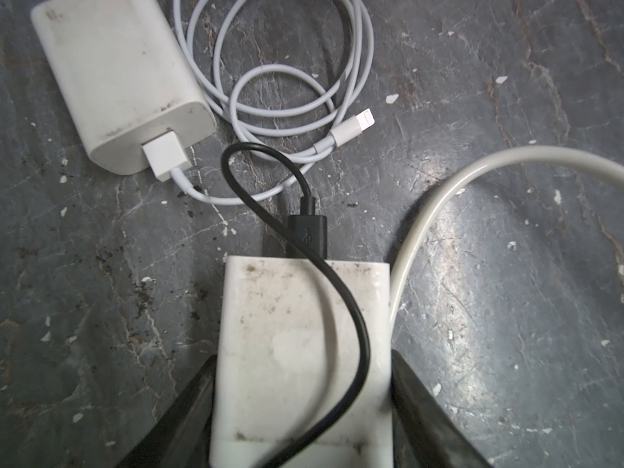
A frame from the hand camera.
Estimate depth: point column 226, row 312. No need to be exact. Roughly 8cm from the viewpoint.
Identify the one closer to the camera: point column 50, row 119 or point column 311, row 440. The nearer one is point column 311, row 440.
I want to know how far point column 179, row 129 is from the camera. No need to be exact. About 10cm from the camera.
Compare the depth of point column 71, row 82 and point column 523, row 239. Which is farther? It's point column 523, row 239.
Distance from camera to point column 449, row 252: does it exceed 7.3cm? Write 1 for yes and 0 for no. 1
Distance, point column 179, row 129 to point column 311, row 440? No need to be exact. 11cm or so.
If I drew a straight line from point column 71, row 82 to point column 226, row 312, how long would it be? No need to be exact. My estimate is 9cm.
